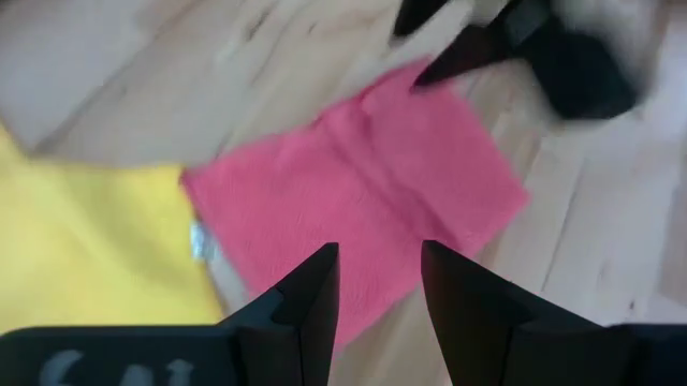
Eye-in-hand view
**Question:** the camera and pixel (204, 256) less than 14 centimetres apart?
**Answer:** no

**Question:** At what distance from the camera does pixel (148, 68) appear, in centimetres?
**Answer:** approx. 24.7 centimetres

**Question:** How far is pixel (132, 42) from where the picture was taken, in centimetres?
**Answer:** approx. 24.9 centimetres

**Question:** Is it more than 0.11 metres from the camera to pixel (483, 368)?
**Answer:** no

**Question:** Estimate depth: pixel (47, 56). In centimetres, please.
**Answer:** approx. 23.3 centimetres

